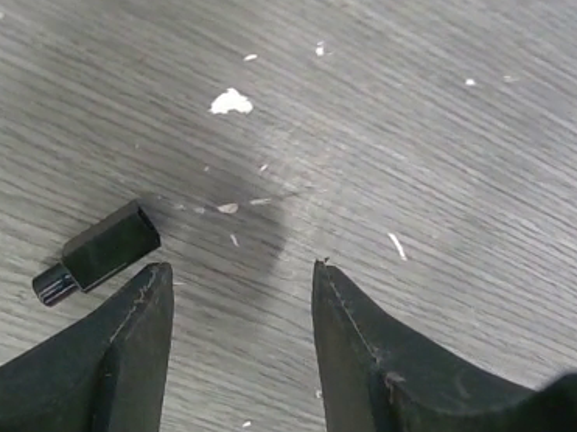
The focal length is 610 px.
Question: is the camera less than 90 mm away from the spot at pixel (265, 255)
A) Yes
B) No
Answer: B)

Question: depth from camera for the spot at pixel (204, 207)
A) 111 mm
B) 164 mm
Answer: B)

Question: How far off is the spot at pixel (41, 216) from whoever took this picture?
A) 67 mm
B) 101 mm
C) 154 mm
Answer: C)

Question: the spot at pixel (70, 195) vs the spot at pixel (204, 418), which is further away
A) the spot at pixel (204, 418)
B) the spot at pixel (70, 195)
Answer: A)

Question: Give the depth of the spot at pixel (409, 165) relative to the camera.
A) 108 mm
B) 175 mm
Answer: B)

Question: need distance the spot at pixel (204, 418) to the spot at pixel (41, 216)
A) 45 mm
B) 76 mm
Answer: B)

